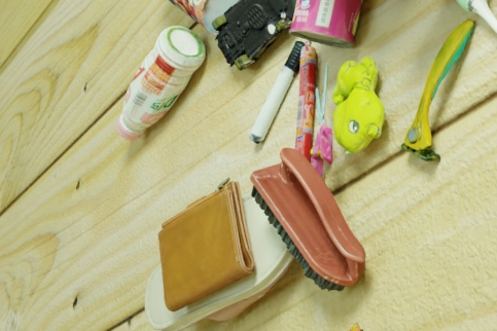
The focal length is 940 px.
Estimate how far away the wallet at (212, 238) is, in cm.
102.0
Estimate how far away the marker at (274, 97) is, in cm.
107.9
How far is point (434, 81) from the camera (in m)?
0.834
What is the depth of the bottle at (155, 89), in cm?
130.8
